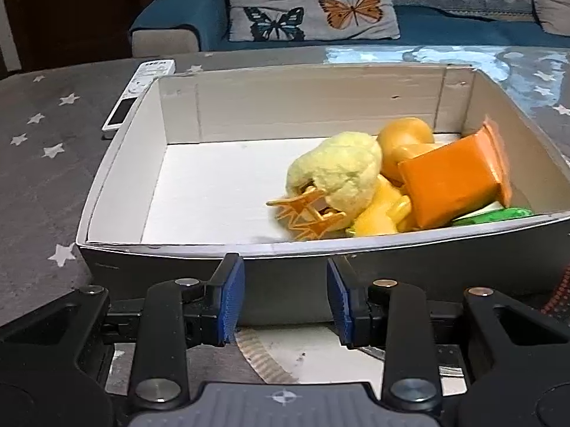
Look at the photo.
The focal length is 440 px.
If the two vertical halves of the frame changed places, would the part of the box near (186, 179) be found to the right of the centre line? Yes
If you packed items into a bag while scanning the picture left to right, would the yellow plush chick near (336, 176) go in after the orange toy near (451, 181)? No
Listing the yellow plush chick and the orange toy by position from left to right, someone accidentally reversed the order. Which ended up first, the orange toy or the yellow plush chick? The orange toy
